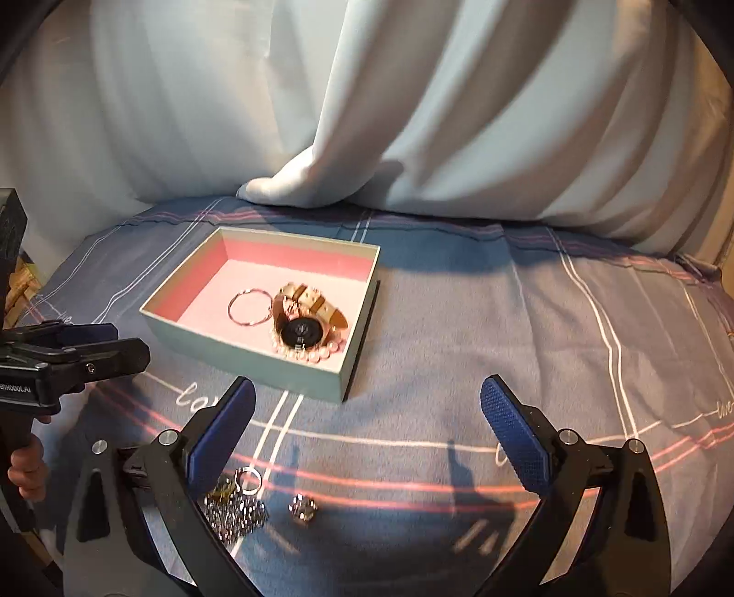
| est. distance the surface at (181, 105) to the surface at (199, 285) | 30.5 cm |
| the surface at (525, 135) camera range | 24.1 cm |
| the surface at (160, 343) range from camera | 23.3 cm |
